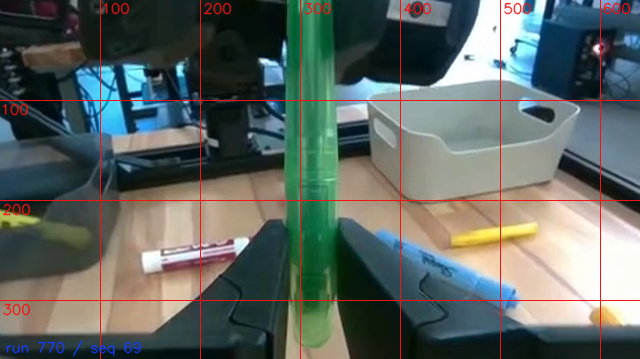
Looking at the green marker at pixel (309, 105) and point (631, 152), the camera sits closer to the green marker at pixel (309, 105).
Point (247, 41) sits 0.167 metres from the camera.
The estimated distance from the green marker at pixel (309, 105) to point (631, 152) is 2.857 metres.
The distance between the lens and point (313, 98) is 0.102 metres.
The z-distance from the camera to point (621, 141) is 2.573 metres.
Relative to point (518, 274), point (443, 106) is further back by 0.196 metres.
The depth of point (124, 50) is 0.131 metres.
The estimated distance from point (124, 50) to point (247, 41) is 0.051 metres.
